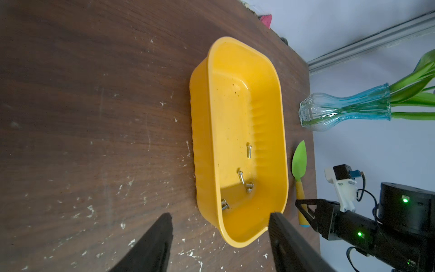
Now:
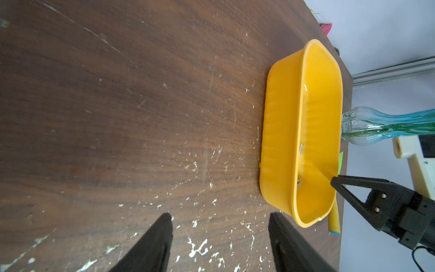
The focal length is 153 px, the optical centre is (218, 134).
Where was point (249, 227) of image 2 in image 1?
[192, 254]
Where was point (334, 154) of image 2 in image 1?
[281, 152]
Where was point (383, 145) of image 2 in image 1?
[343, 126]
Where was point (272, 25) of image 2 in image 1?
[189, 25]
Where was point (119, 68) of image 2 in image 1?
out of view
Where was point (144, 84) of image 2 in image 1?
out of view
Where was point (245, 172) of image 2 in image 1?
[176, 195]
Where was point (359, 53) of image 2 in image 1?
[307, 40]
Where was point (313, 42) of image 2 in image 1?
[223, 40]
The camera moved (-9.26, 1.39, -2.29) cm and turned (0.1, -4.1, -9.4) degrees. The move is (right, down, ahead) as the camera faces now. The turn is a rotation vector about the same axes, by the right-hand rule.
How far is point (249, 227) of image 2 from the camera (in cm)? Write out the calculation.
Match in image 1: (192, 254)
Lens distortion: small, but non-square pixels can throw off triangulation
Estimated depth ≈ 23.4 cm
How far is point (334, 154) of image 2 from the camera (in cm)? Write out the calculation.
Match in image 1: (281, 152)
Lens distortion: small
Without the rotation = (281, 152) rotated by (-0.1, 4.1, 9.4) degrees = (290, 164)
Disparity in x = 290 − 334 = -44 px
Pixels from centre = 290 − 218 = 72 px
Depth = (focal length × move right − pixels from centre × move ahead) / disparity = (153 × (-9.26) − 72 × (-2.29)) / (-44) = (-1416.78 − (-164.88)) / (-44) = -1251.9 / (-44) = 28.5 cm
